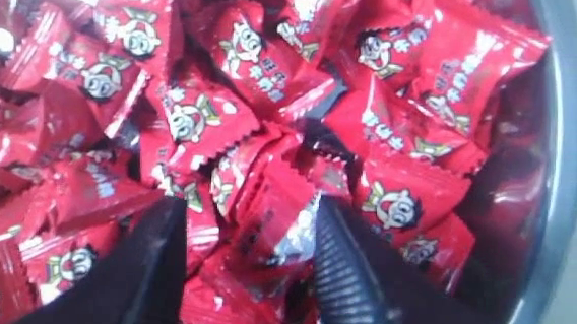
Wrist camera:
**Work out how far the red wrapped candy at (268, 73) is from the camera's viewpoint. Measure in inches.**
5.8 in

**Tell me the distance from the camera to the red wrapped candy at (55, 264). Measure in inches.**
5.7 in

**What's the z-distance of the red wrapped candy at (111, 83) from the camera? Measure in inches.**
6.0 in

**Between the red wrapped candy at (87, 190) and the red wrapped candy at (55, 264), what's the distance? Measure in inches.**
1.1 in

